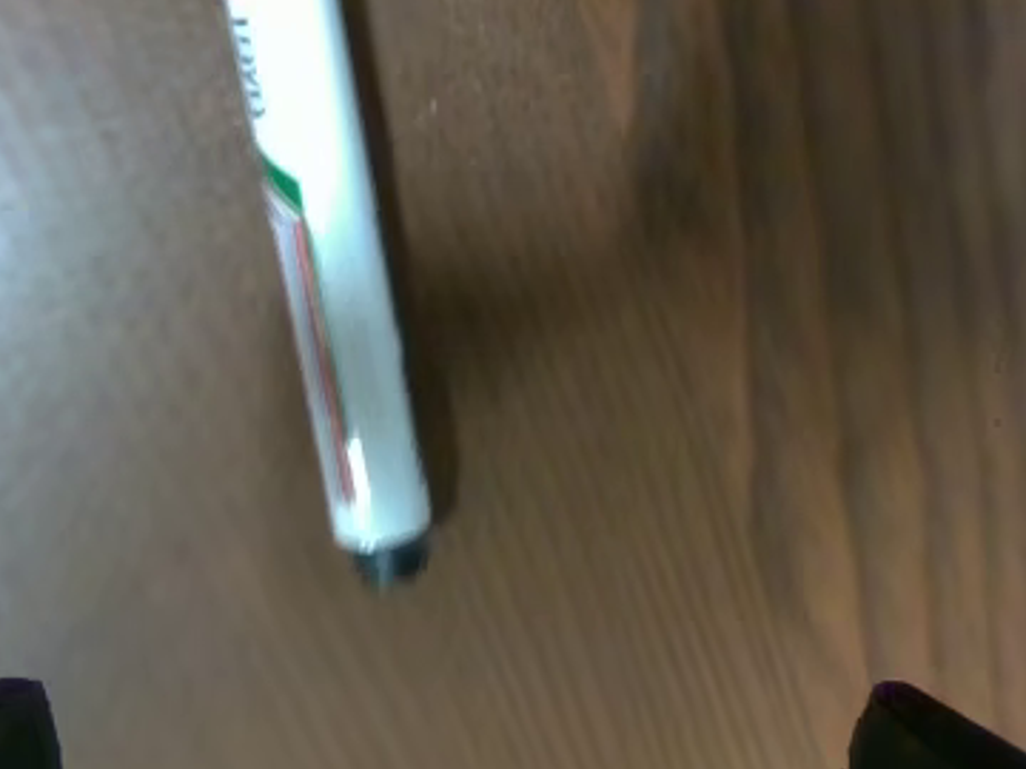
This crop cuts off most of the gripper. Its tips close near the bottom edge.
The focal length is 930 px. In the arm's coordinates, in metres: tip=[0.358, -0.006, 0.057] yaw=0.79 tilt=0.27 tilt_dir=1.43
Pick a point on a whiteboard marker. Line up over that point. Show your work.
Whiteboard marker: pixel (360, 405)
Going straight down, the gripper lands at: (368, 530)
Gap right in the image ≈ 0.000 m
Gap up in the image ≈ 0.020 m
Image right, in the arm's axes = (cos(yaw), sin(yaw)) = (cos(0.79), sin(0.79)) = (0.704, 0.710)
Image up, in the arm's axes = (-sin(yaw), cos(yaw)) = (-0.710, 0.704)
Move = gap right · image right + gap up · image up = 0.000 · (0.704, 0.710) + 0.020 · (-0.710, 0.704) = (-0.014, 0.014) m
Target = tip + move = (0.358, -0.006) + (-0.014, 0.014) = (0.344, 0.008) m
Distance to move = √((-0.014)² + 0.014²) = 0.01980 m
Lined up already (within 0.02 m)? 0.01980 < 0.02, so yes
